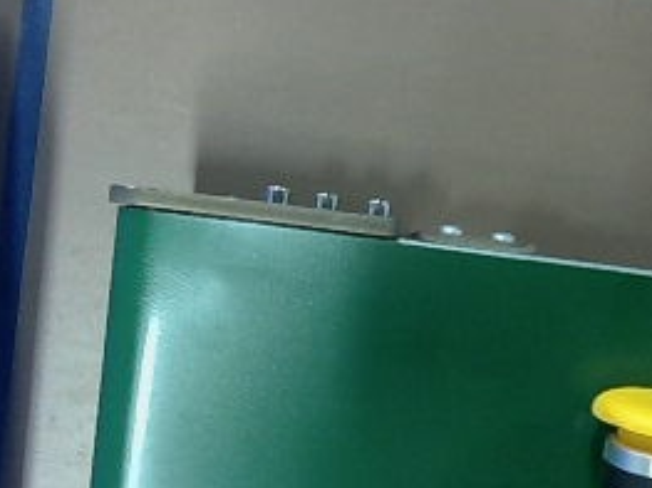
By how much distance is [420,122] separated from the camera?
0.39 metres

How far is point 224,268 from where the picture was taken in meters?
0.32

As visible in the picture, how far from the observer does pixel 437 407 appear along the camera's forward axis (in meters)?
0.32

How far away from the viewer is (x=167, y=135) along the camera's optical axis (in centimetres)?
39.2

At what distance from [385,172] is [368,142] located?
11 millimetres

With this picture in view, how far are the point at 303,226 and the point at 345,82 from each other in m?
0.08

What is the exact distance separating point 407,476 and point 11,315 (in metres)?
0.15

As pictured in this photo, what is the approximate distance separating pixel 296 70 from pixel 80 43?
72mm

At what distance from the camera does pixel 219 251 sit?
32.2 cm

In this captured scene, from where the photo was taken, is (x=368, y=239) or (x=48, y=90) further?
(x=48, y=90)

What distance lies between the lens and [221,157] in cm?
39.1

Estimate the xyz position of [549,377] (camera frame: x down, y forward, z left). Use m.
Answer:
(0.038, 0.321, -0.063)

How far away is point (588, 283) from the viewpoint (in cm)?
31.9

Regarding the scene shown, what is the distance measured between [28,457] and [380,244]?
0.16 metres

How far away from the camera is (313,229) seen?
1.055 ft

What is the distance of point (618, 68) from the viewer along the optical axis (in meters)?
0.39

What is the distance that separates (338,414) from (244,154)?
108mm

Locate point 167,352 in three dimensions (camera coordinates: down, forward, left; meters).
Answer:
(0.031, 0.324, 0.045)

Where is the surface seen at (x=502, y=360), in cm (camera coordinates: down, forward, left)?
(3.3, 32.1, -5.0)

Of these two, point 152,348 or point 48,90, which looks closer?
point 152,348
